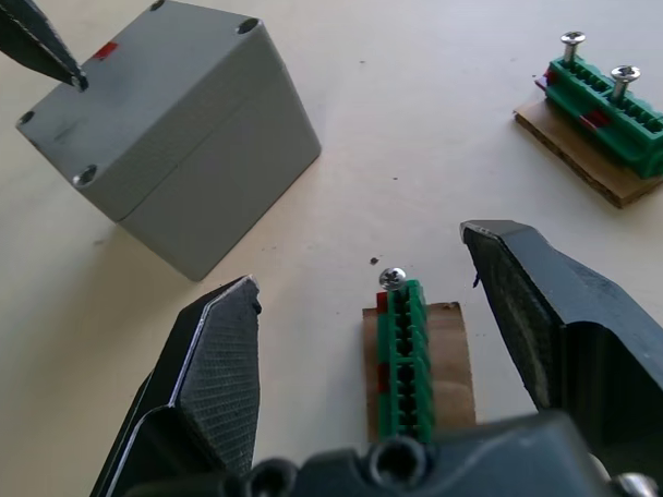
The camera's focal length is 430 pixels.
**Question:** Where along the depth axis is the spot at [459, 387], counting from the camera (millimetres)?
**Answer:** Around 113 millimetres.

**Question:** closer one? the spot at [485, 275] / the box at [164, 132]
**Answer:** The spot at [485, 275].

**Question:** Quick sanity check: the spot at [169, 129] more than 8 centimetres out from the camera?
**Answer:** Yes.

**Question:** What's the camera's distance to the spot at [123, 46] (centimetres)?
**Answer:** Around 16.1 centimetres.

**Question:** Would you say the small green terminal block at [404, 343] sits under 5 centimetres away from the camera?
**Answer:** No.

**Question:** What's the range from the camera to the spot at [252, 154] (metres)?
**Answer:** Around 0.159 metres.

